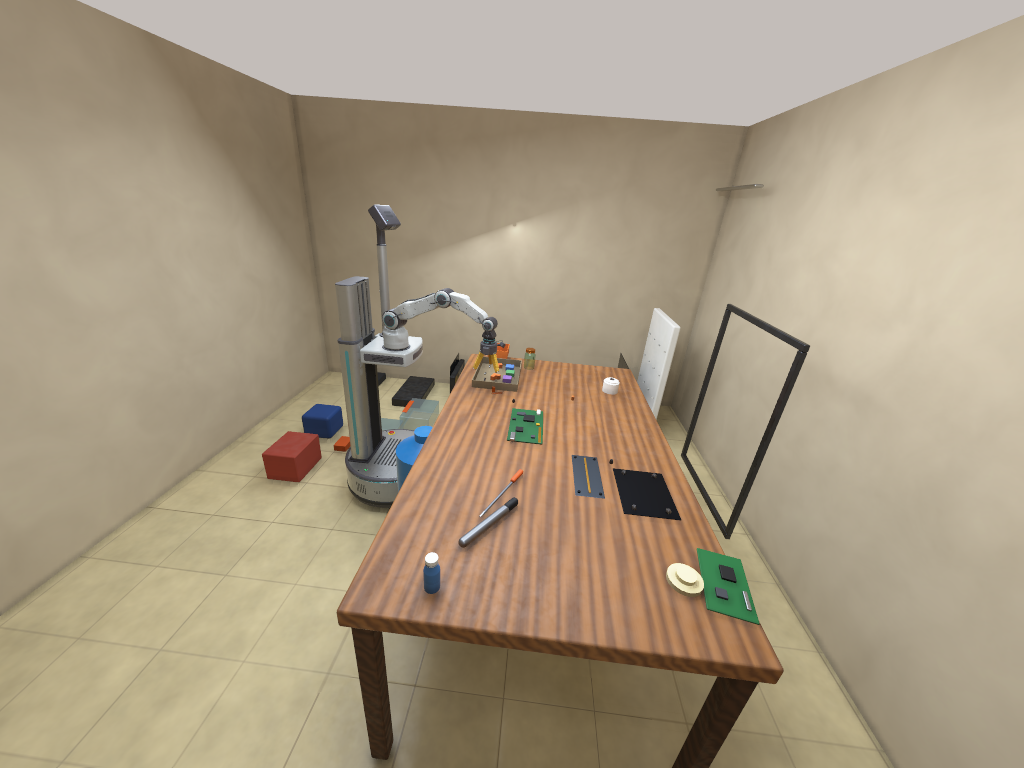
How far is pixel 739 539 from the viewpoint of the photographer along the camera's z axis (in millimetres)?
2346

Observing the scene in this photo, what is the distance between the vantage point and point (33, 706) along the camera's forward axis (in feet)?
4.506

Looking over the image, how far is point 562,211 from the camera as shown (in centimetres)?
327.4

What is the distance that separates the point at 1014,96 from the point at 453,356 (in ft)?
11.524

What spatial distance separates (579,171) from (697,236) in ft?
3.708

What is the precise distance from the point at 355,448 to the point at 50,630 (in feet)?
4.477

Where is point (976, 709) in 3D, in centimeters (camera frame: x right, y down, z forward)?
(140.6, 98.5, 117.3)

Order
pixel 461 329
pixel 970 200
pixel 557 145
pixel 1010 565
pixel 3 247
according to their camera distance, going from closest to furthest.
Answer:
pixel 1010 565, pixel 970 200, pixel 3 247, pixel 557 145, pixel 461 329

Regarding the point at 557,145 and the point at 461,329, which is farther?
the point at 461,329

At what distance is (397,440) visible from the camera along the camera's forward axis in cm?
259.4

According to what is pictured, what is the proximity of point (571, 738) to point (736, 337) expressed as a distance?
2549 mm

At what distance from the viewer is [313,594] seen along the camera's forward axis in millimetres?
1829

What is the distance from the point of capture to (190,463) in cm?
250.4

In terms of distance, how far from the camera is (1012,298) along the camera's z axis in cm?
118.8

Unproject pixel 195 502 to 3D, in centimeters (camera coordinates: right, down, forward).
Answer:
(-187.5, 70.2, 229.6)

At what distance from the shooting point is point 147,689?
4.736 feet

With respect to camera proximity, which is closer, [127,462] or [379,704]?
[379,704]

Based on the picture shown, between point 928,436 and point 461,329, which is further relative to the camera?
point 461,329

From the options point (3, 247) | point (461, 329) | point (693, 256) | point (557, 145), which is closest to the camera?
point (3, 247)

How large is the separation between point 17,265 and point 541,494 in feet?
7.578

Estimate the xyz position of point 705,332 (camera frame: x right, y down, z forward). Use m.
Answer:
(1.650, -0.439, 3.305)

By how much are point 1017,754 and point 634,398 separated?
5.381 ft

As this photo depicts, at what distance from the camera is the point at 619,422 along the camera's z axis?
1.953 m
